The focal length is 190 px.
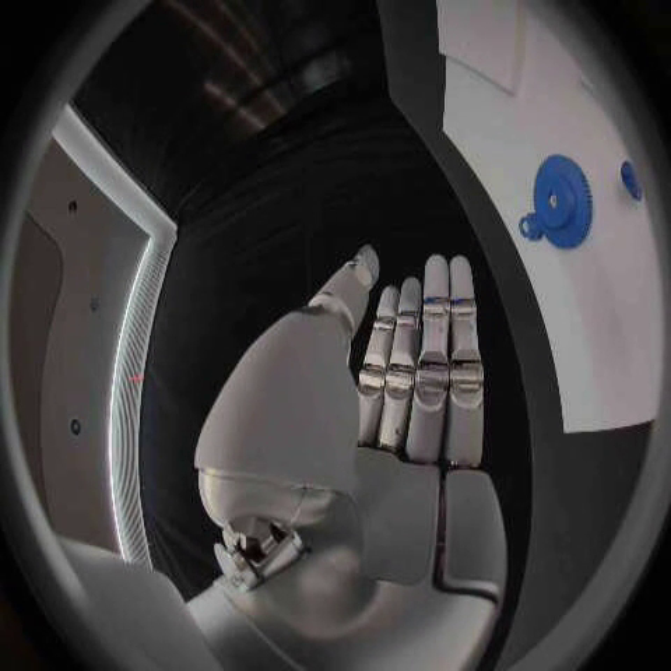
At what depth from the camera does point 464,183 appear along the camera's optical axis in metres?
0.224

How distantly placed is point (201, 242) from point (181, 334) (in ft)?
1.770

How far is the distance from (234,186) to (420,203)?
1.259m

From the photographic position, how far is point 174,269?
3.738 feet

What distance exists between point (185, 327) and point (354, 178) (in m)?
1.203

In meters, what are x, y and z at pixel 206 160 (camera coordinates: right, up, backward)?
(-0.947, 1.017, -0.945)

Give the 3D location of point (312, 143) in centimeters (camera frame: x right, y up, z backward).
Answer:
(-16.1, 98.9, -97.1)

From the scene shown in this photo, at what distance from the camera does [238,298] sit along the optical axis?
87.4 cm

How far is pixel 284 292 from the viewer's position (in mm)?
805

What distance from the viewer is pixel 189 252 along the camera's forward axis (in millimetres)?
1112

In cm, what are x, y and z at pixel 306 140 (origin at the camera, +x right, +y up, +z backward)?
(-20.2, 103.1, -98.7)

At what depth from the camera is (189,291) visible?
1014 millimetres

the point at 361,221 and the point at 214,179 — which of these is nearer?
the point at 361,221

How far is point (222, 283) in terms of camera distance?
931mm

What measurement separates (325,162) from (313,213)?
31.2 centimetres

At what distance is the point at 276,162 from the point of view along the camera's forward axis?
1024 mm

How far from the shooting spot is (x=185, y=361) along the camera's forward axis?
0.907 m

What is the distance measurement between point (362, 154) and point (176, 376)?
4.922 feet

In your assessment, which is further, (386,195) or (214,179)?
(214,179)

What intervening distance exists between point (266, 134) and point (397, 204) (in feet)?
3.159
